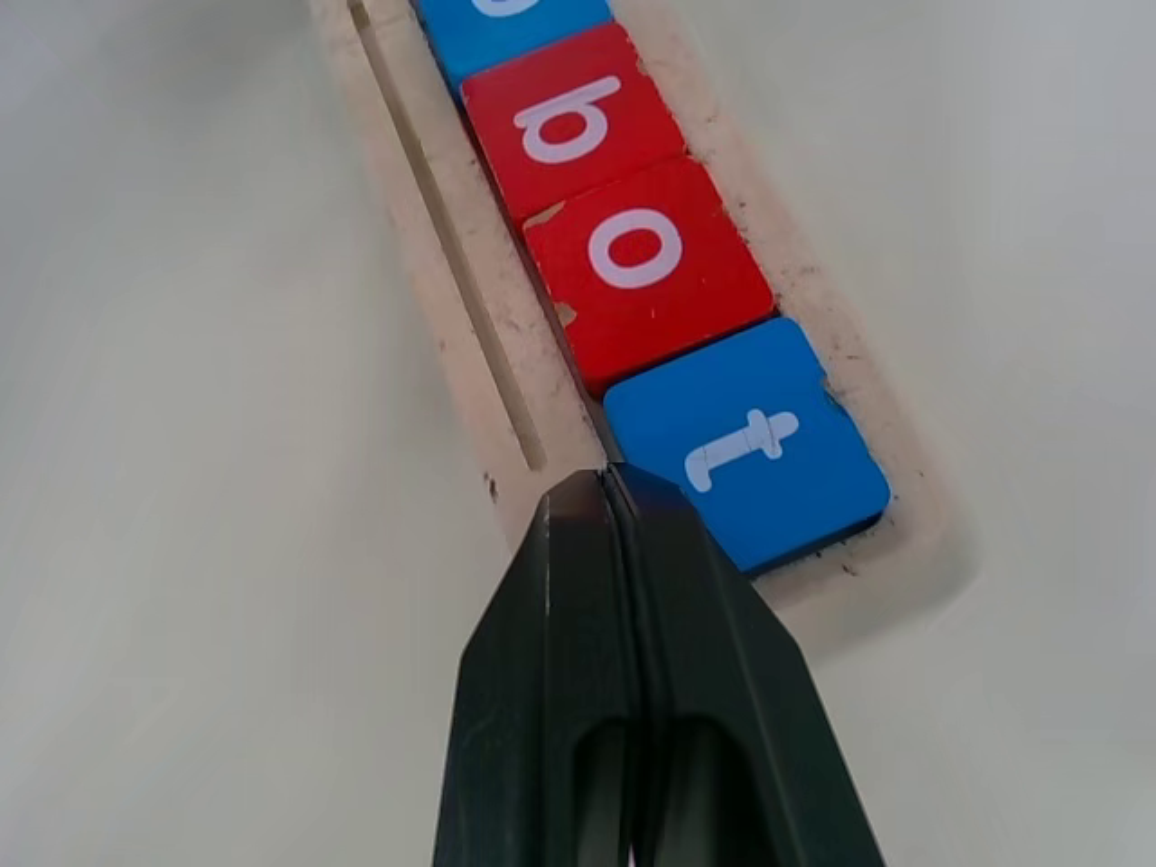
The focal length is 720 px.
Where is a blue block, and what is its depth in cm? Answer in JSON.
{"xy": [736, 423], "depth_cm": 10.0}
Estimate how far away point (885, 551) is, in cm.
10.2
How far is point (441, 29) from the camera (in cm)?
11.9
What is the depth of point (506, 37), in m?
0.118
